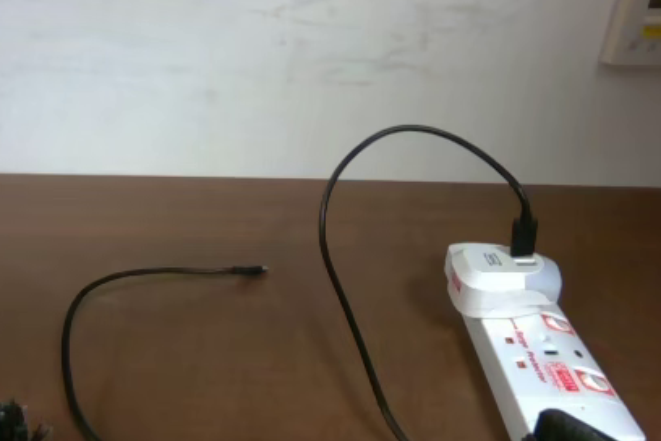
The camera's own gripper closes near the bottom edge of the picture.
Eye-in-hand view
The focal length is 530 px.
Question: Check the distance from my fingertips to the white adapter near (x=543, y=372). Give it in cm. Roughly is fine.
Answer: Approximately 27 cm.

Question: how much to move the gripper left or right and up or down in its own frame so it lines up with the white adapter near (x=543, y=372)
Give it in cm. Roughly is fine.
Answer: Right by 16 cm / down by 13 cm.

